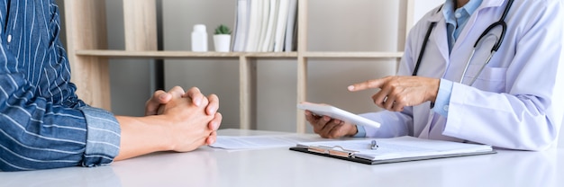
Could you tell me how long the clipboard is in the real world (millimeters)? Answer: About 314 millimetres.
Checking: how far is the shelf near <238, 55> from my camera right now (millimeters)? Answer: About 1744 millimetres.
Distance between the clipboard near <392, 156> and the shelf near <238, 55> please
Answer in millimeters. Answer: About 807 millimetres.
